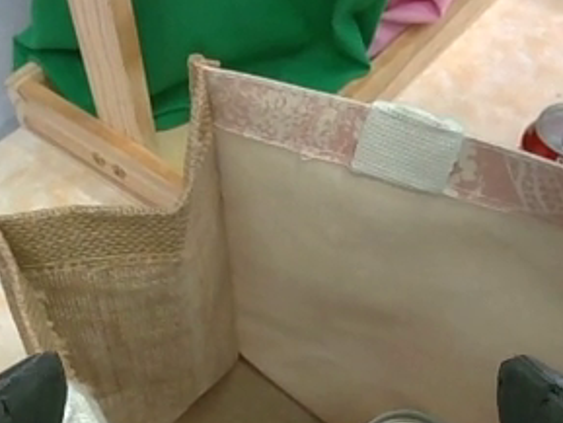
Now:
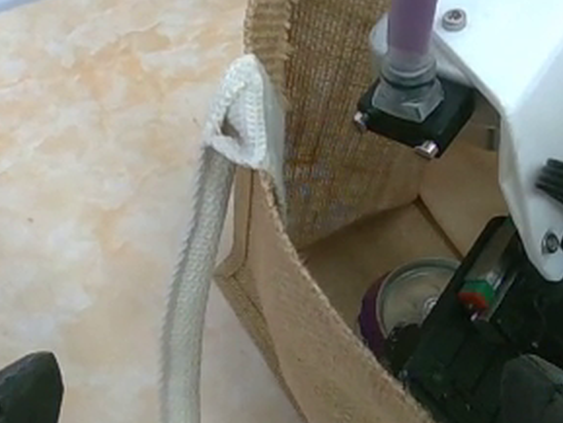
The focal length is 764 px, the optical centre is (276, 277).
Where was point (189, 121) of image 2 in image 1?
[8, 348]
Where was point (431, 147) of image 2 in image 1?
moved
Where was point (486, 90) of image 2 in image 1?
moved
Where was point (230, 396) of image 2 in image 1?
out of view
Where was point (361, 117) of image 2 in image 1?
moved
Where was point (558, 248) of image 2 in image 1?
moved
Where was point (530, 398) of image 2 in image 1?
on the gripper
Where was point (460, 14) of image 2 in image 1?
moved
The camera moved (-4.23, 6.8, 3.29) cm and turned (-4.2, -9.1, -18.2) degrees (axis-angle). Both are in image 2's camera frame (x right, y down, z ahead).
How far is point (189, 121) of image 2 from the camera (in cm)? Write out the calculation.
In image 1: (8, 348)
Lens distortion: small
Without the rotation = (8, 348) rotated by (4.2, 9.1, 18.2) degrees = (137, 226)
Parallax in y = 226 - 121 = 105 px
Pixels from centre = 226 - 277 = -51 px
Depth = (focal length * move down - pixels from centre * move ahead) / parallax = (764 * 6.8 - (-51) * 3.29) / 105 = (5195.2 - (-167.79)) / 105 = 5362.99 / 105 = 51.1 cm
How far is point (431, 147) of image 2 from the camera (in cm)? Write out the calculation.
In image 1: it moved, so can't triangulate
Estimated depth ≈ 17.8 cm
